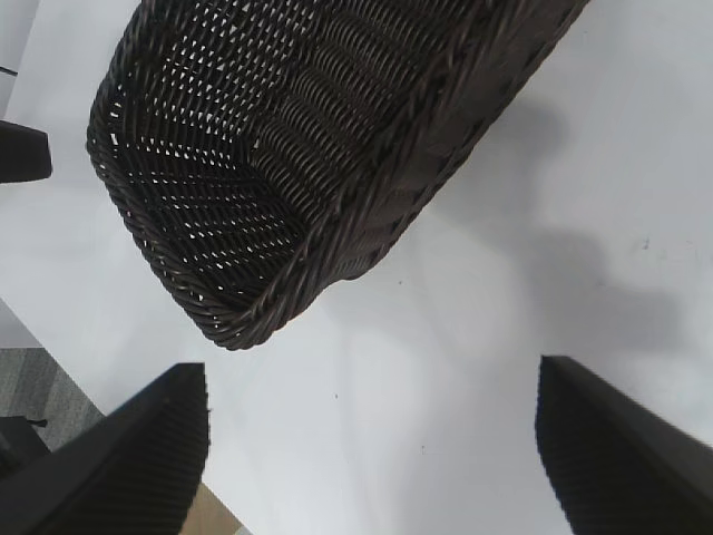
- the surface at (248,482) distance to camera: 33.5 cm
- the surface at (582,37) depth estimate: 28.4 cm
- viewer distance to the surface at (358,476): 30.0 cm
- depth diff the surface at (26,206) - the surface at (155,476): 42.0 cm
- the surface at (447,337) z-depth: 29.0 cm
